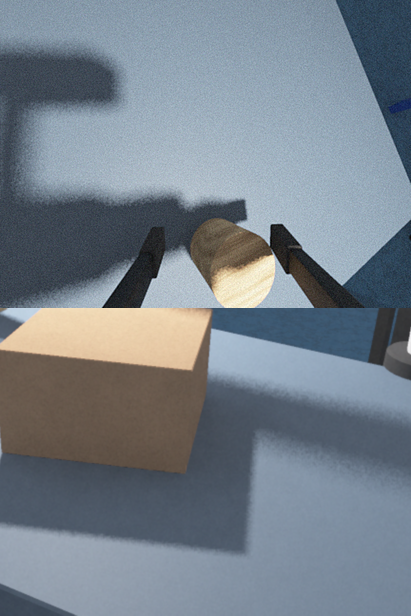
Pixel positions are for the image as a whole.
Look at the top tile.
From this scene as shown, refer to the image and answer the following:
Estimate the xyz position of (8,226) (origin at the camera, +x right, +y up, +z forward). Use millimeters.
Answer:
(-123, -45, 116)

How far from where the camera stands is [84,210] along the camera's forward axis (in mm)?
131

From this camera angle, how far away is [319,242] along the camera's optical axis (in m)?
0.193

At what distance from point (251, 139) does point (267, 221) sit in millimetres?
79

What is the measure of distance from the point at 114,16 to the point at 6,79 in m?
0.092

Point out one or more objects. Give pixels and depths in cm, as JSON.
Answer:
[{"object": "cylinder", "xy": [233, 263], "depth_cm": 11.3}]

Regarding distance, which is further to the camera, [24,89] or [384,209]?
[384,209]

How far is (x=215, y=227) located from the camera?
0.135 meters

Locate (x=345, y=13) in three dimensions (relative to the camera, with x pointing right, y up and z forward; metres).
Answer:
(1.352, 1.358, 1.802)

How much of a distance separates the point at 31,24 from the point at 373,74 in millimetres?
2518

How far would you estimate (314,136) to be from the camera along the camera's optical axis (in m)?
0.211

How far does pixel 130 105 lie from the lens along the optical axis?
0.150 meters

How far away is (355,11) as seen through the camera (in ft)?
6.105

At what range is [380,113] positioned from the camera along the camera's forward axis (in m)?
0.257

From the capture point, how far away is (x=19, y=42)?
13.2 cm

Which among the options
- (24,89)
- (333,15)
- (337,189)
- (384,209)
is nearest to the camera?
(24,89)

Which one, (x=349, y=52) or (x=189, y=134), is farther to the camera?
(x=349, y=52)

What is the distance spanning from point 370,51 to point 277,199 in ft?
8.259
